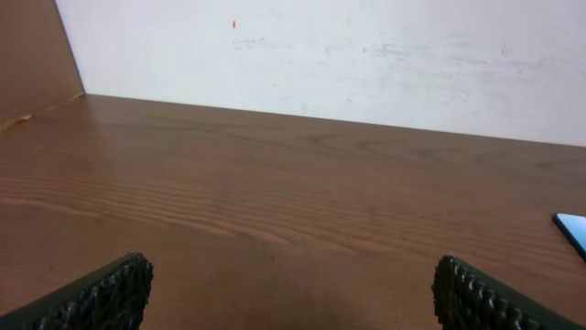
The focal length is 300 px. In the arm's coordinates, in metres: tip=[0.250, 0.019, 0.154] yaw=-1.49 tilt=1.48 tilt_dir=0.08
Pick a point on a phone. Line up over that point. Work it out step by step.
Phone: at (570, 223)
Going straight down, the gripper lands: below the picture
Error right in the picture ~ 0.353 m
Error up in the picture ~ 0.212 m
Picture right, in the arm's axes = (cos(yaw), sin(yaw)) = (cos(-1.49), sin(-1.49)) = (0.081, -0.997)
Picture up, in the arm's axes = (-sin(yaw), cos(yaw)) = (0.997, 0.081)
Move = error right * picture right + error up * picture up = 0.353 * (0.081, -0.997) + 0.212 * (0.997, 0.081) = (0.240, -0.335) m
New position = tip + move = (0.250, 0.019) + (0.240, -0.335) = (0.490, -0.316) m
Distance to move = sqrt(0.240**2 + (-0.335)**2) = 0.412 m
Already lined up (within 0.02 m)? 0.412 >= 0.02, so no
